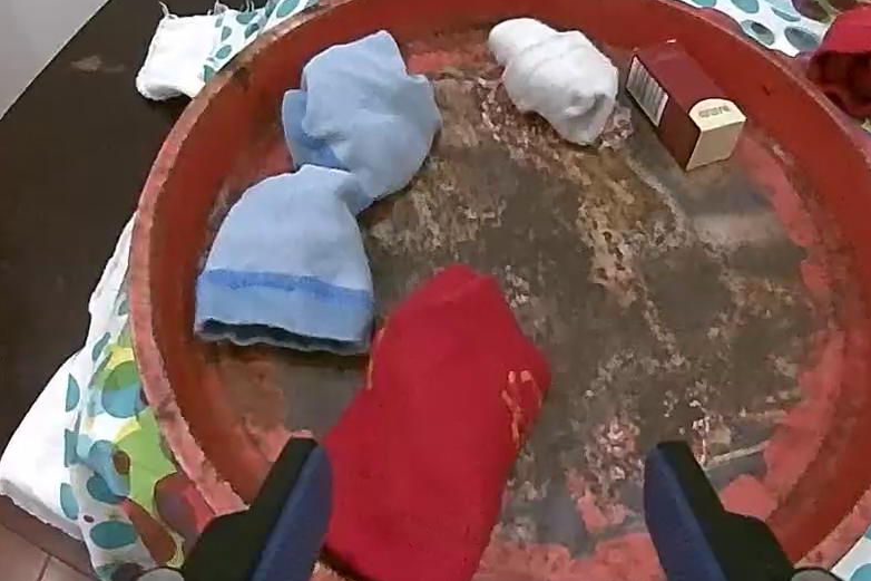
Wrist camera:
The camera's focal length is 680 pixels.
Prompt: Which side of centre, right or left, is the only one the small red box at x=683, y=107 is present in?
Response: right

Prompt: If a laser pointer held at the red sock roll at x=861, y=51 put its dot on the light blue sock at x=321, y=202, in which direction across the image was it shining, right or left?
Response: left

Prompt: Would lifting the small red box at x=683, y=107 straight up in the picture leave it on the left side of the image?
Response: no

